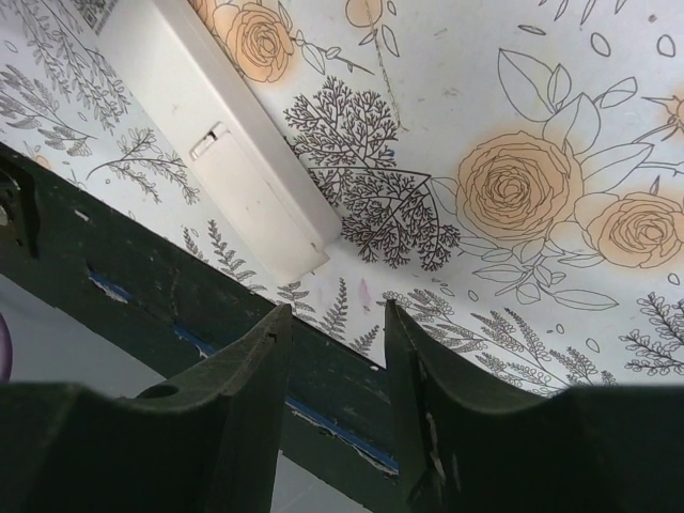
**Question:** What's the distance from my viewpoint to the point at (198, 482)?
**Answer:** around 60 millimeters

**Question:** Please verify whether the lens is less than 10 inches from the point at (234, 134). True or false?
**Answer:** true

